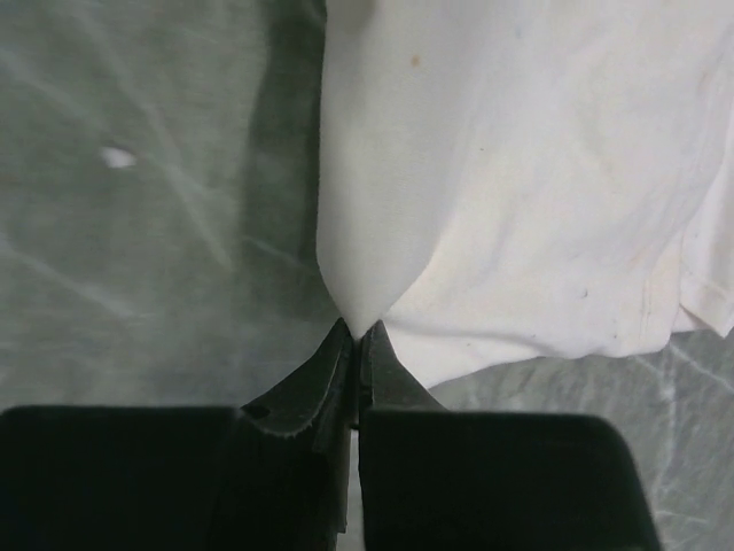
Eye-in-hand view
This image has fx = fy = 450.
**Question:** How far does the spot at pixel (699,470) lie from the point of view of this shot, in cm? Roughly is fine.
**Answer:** 38 cm.

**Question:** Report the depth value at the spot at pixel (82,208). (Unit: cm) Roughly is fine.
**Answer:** 15 cm.

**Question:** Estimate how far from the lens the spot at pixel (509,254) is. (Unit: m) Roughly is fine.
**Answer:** 0.21 m.

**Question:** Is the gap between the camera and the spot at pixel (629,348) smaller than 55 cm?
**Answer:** Yes.

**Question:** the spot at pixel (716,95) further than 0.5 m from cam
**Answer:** No.

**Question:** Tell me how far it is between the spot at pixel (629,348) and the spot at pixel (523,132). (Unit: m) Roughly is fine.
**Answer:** 0.17 m.

